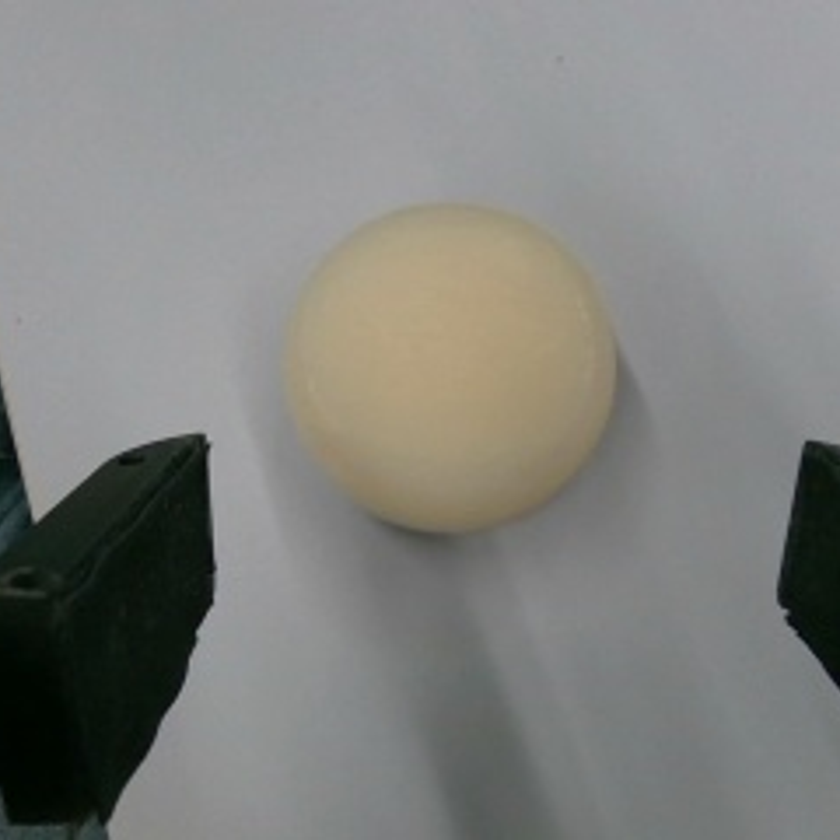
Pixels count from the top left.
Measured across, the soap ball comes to 63mm.
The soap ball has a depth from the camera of 142mm.
